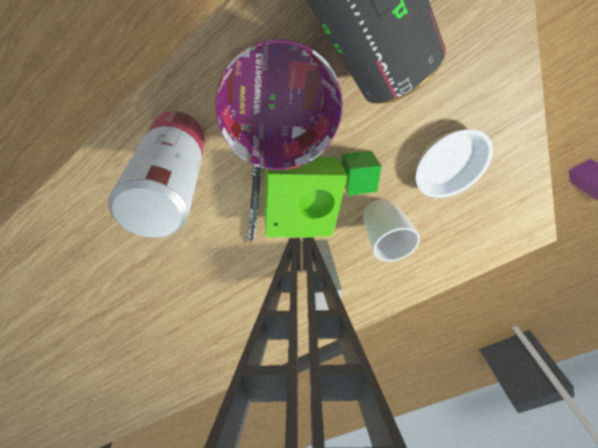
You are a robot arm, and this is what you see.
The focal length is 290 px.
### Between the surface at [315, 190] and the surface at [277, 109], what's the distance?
10.0 centimetres.

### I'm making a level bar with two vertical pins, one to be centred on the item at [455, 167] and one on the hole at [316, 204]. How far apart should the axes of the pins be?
17.6 centimetres.

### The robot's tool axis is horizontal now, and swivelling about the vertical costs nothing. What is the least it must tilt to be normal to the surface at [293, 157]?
7°.

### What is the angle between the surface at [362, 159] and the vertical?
0°.

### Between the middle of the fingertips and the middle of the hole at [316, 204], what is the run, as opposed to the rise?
10.8 centimetres.

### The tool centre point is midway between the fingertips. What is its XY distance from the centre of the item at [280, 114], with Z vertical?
1.2 centimetres.

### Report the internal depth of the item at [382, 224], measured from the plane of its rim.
6.4 centimetres.

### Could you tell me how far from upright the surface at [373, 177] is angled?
90°.

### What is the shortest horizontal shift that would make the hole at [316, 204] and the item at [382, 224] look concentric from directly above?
11.3 centimetres.

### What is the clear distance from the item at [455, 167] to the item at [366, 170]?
5.4 centimetres.

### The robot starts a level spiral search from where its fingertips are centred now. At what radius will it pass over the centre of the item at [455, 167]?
22.7 centimetres.

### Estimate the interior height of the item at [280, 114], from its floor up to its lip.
4.8 centimetres.

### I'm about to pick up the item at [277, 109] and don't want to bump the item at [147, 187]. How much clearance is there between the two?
2.7 centimetres.

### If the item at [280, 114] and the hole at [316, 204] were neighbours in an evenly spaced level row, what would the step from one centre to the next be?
11.8 centimetres.

